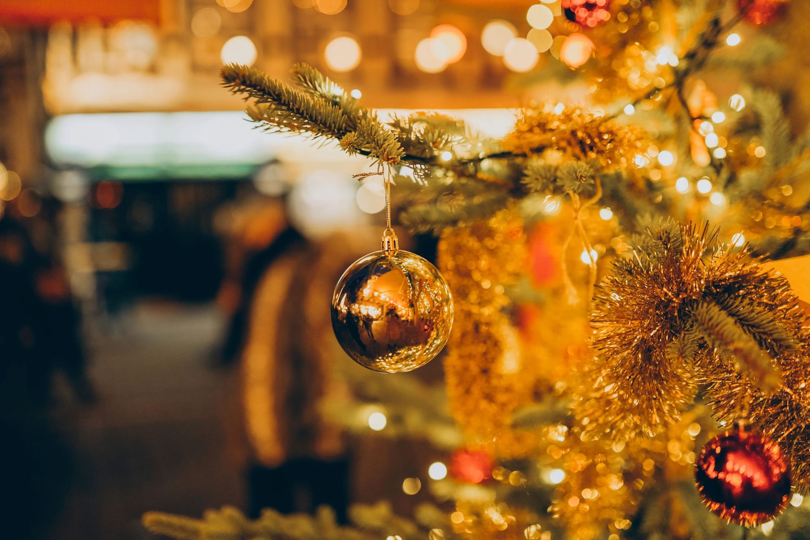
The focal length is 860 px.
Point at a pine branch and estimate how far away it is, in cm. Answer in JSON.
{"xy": [735, 343], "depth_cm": 45.6}
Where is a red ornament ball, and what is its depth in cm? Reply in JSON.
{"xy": [743, 477], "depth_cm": 52.1}
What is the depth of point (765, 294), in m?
0.509
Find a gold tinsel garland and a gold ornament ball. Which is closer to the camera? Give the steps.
Gold tinsel garland: at (487, 331), depth ≈ 70.2 cm
Gold ornament ball: at (391, 311), depth ≈ 55.5 cm
Depths: 55.5 < 70.2
Closer to the camera: gold ornament ball
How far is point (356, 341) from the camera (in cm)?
56.4
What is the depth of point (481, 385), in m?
0.710
